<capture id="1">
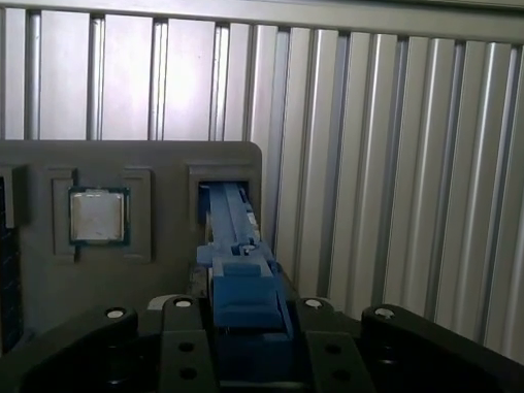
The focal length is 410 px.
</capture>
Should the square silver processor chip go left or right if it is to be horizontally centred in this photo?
right

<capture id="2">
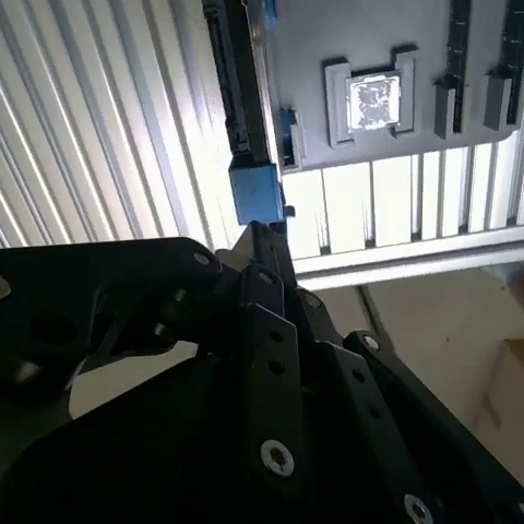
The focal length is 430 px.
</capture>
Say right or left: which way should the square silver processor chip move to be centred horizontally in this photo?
left

